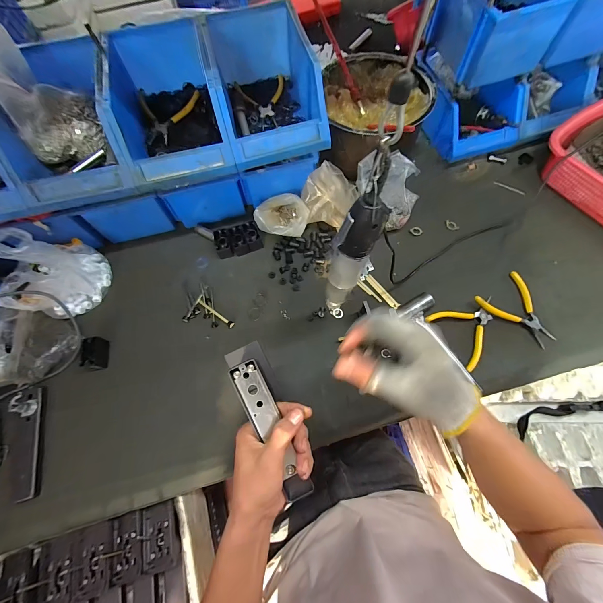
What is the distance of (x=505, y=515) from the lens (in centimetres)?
37.1

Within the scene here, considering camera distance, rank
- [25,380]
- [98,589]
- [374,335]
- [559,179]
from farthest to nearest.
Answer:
[559,179], [25,380], [98,589], [374,335]

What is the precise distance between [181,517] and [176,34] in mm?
795

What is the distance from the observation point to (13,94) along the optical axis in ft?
1.321

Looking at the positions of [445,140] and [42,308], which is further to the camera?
[445,140]

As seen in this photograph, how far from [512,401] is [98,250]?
35.29 inches

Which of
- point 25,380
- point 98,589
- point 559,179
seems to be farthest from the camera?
point 559,179

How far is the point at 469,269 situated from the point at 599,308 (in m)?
0.220

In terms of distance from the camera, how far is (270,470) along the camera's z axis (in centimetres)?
30.2

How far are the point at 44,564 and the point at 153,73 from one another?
807 mm

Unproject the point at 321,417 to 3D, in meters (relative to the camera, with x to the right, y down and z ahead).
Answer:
(0.032, 0.187, 0.468)

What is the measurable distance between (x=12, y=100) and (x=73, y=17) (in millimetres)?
1776

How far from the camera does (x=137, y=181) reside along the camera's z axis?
1.425ft

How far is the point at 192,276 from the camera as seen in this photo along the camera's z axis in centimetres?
58.1

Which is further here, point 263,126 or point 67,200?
point 263,126

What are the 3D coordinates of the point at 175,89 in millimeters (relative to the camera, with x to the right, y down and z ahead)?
(-239, -402, 550)

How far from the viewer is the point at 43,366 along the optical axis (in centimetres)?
50.4

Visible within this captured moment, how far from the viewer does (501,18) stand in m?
0.445

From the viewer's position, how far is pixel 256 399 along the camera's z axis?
33.6 centimetres

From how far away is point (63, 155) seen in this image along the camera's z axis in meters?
0.463

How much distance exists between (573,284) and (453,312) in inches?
9.28

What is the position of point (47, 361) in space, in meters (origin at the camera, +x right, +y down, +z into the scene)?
(-0.445, 0.106, 0.508)

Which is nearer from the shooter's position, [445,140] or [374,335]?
[374,335]
